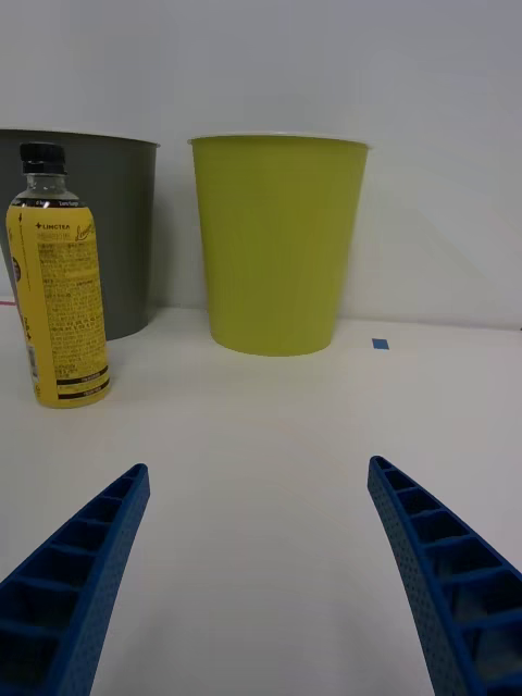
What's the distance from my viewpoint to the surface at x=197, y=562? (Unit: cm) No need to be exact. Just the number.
22
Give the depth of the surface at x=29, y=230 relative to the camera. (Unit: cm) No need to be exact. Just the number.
31
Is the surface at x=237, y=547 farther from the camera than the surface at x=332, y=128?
no
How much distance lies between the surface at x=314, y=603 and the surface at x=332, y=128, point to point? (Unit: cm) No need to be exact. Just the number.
54
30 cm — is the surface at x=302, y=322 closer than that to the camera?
no
